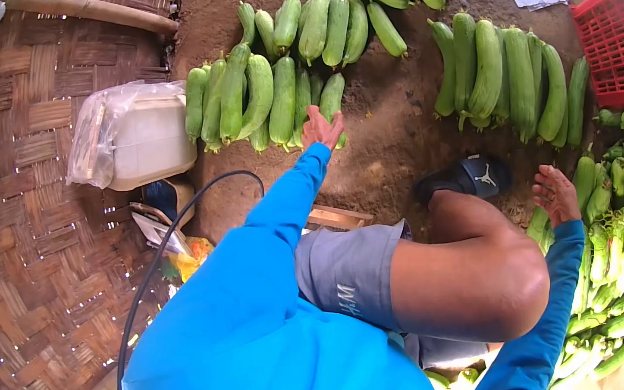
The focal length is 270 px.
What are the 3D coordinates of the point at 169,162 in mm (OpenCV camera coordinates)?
(-463, -104, 762)

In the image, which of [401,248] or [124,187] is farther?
[124,187]

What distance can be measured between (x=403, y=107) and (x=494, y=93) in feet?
0.801

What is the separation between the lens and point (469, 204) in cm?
29.9

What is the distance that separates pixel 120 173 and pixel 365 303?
713mm

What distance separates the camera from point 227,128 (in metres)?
0.546

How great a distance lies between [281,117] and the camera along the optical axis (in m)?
0.594

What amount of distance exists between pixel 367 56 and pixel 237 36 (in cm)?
45.5

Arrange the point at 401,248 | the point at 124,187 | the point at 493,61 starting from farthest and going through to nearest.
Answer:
1. the point at 124,187
2. the point at 493,61
3. the point at 401,248

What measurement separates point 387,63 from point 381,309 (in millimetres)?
585

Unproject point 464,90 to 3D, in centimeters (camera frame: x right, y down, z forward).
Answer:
(32.7, -23.1, 47.5)

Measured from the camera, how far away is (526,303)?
0.166 m

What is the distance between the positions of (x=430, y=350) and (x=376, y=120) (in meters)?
0.546

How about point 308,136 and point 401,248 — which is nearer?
point 401,248

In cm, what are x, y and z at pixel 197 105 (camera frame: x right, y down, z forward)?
(-34.7, -26.6, 70.8)

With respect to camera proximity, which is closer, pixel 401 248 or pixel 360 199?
pixel 401 248

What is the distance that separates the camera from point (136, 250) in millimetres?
959

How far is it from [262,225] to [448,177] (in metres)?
0.430

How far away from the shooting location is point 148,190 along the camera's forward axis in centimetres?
92.7

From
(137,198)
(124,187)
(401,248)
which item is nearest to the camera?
(401,248)

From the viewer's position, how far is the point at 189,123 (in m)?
0.721

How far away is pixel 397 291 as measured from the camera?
0.259m

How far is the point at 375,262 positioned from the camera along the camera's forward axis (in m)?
0.305
